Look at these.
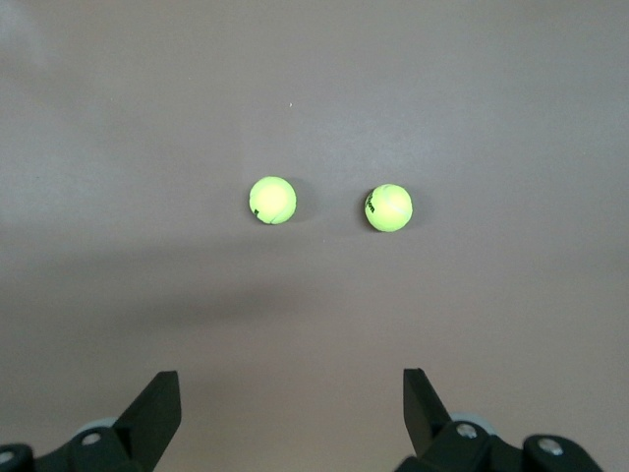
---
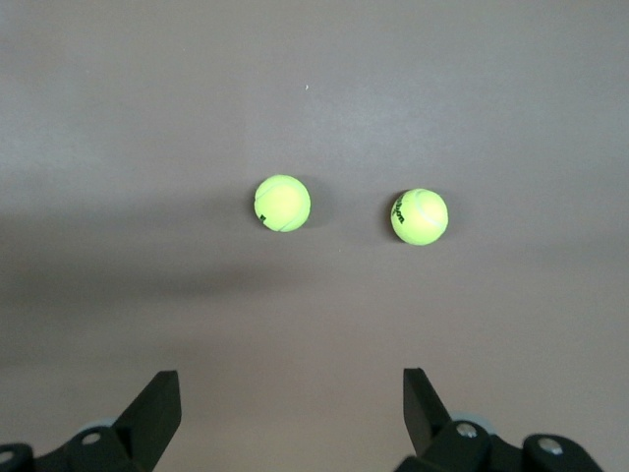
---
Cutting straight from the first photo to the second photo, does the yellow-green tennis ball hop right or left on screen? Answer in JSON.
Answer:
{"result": "right"}
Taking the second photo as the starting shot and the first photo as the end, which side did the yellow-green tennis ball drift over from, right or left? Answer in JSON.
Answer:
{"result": "right"}
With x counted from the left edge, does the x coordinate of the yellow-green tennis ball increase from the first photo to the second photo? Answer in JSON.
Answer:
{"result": "yes"}
